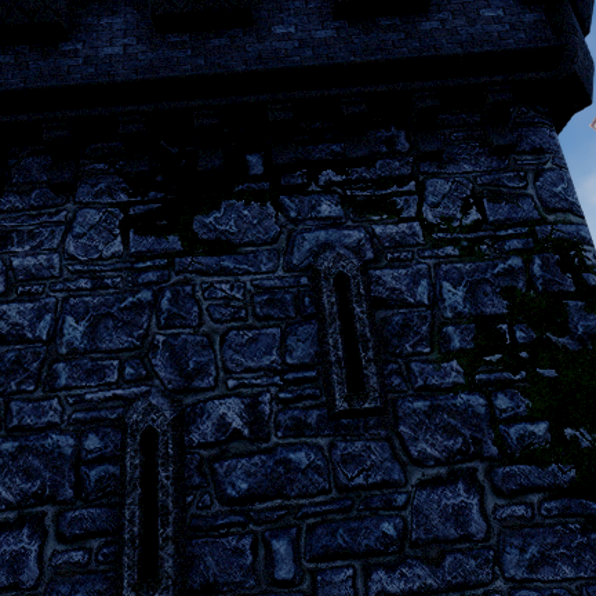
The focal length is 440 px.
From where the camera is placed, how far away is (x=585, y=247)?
5729 millimetres

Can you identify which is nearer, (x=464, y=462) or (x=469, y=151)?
(x=464, y=462)

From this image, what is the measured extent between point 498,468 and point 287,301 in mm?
3058

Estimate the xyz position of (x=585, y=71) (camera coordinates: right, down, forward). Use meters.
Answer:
(4.05, -3.16, 6.39)

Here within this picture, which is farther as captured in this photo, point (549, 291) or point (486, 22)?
point (486, 22)

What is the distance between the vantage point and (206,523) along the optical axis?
455 centimetres

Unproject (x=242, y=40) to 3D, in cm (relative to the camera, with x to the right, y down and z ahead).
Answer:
(-78, -357, 644)

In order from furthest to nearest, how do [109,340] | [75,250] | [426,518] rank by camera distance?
1. [75,250]
2. [109,340]
3. [426,518]

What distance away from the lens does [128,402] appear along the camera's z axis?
505cm

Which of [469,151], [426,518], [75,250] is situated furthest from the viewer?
[469,151]

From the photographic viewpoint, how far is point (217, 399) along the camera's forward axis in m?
5.04

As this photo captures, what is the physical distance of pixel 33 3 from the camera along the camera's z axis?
6.24m

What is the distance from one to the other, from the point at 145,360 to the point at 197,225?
189 centimetres

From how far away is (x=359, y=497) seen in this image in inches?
182

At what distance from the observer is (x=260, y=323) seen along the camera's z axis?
5.38 meters

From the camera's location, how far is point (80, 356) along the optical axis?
17.3 ft

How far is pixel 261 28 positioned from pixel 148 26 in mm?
1610

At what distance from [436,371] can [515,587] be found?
2.30 metres

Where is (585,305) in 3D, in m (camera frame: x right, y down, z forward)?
(3.54, 0.11, 5.39)

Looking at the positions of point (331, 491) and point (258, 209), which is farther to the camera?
point (258, 209)

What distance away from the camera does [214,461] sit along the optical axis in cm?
479

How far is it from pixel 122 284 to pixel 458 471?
457 cm

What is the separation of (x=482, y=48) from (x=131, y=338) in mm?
6018
